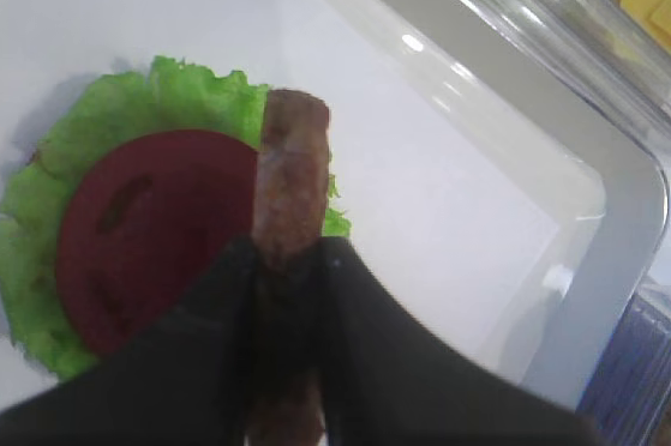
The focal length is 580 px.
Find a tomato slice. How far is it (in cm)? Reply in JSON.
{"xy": [157, 209], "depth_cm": 17.8}
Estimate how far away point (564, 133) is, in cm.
26.2
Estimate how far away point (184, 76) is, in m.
0.206
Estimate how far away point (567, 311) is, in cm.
26.6
